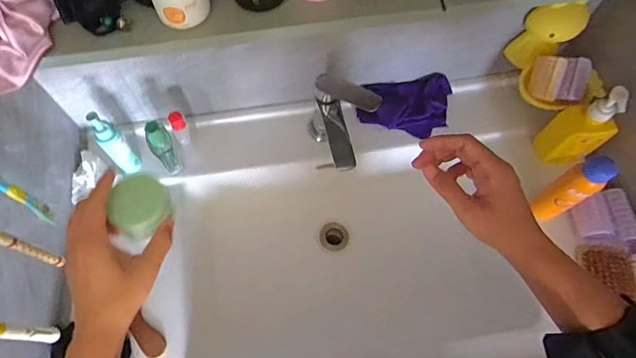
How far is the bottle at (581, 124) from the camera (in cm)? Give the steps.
Edges: (535, 151), (629, 97)
Actual size ≈ 17.7 cm
Size in the image = sqrt((629 - 535)^2 + (151 - 97)^2) = 108 px
Focal length ≈ 410 px
Depth = focal length * actual size / size in the image = 410 * 17.7 / 108 = 67.2 cm
